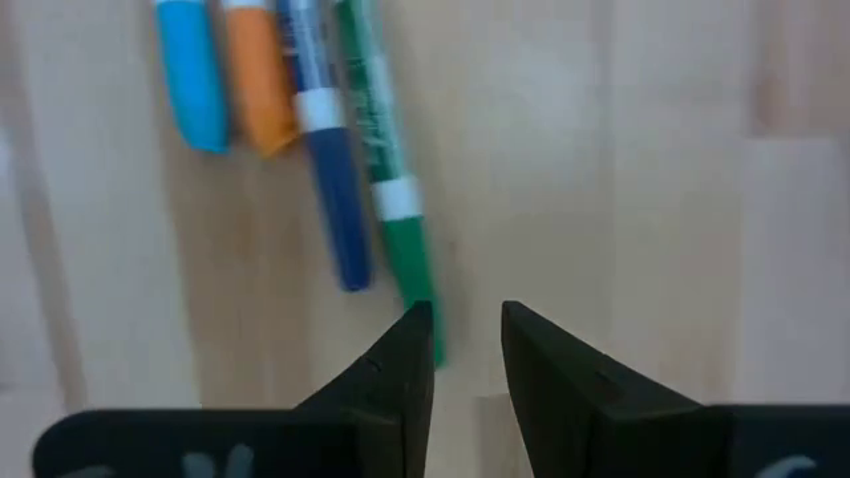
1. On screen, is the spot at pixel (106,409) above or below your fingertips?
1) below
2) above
1) below
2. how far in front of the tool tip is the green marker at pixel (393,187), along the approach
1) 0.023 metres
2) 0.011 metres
1) 0.023 metres
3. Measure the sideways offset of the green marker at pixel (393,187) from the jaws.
Left 0.020 metres
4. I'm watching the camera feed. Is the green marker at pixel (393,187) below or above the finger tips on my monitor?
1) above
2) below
1) above
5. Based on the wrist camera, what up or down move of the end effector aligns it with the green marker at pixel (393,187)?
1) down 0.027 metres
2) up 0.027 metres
2) up 0.027 metres
